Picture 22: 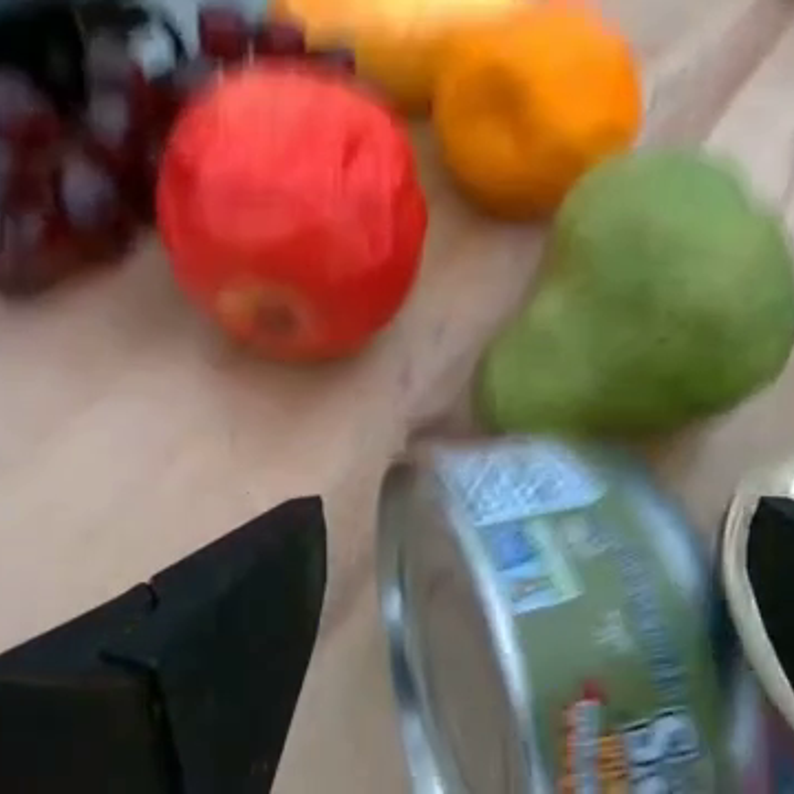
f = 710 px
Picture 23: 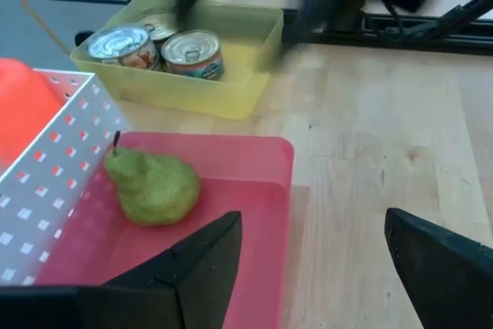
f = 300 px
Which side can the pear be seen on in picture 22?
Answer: Right
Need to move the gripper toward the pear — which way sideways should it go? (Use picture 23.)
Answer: Left
